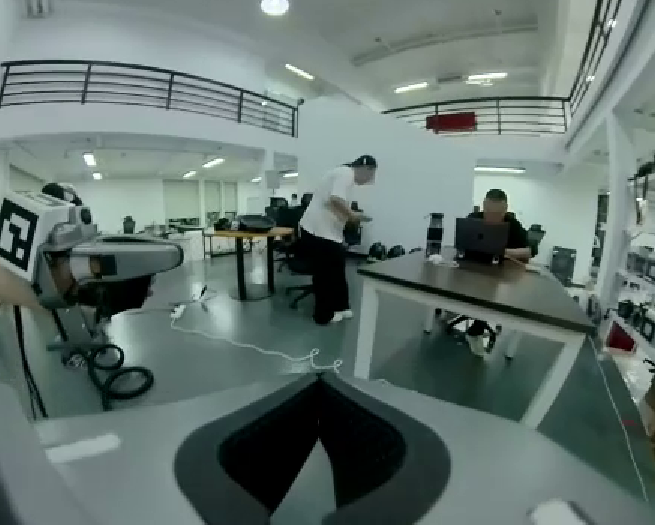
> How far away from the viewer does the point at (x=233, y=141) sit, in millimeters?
3990mm.
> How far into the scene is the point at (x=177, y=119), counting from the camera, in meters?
3.163m.
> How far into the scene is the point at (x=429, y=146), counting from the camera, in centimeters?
329.5cm.
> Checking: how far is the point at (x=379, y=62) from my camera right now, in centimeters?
565.4cm.
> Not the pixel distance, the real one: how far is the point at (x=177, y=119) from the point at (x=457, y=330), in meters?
5.061m.
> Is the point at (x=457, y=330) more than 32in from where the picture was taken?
Yes.
